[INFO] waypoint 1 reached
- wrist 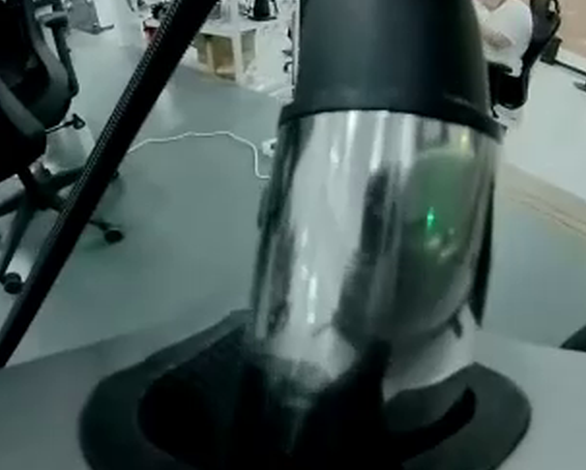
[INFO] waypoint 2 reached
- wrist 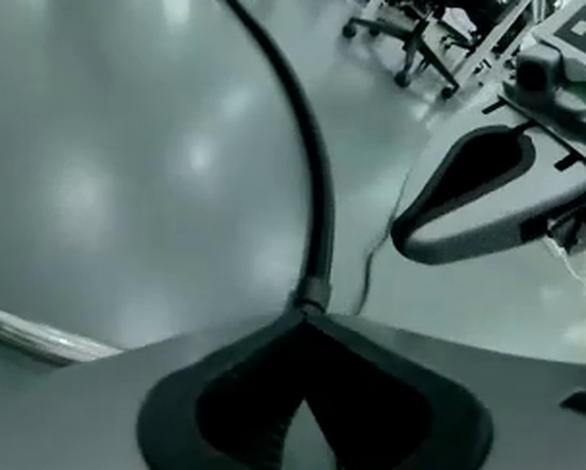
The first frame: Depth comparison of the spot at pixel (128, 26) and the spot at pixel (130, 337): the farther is the spot at pixel (128, 26).
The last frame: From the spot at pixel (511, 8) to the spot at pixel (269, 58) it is 1142 mm.
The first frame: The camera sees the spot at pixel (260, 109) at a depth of 1624 mm.
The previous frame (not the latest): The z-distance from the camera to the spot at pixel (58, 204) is 921 mm.
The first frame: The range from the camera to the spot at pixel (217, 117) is 1559 mm.
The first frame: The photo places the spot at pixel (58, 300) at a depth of 833 mm.
